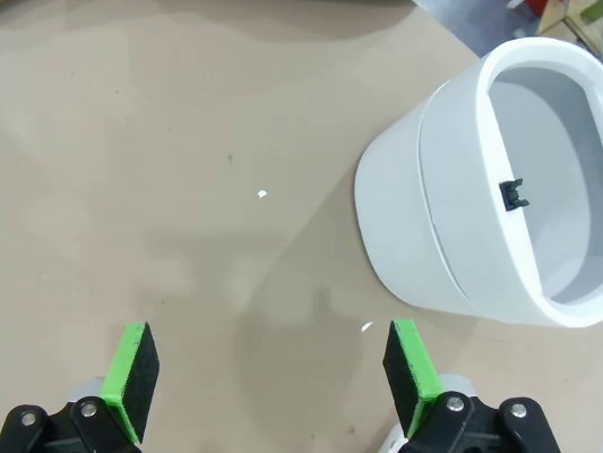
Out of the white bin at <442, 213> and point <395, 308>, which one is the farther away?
point <395, 308>
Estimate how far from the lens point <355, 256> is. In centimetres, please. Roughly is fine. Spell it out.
twenty-seven centimetres
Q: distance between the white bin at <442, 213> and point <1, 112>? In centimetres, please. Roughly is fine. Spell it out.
twenty-eight centimetres
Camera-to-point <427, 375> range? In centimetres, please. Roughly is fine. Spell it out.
eleven centimetres
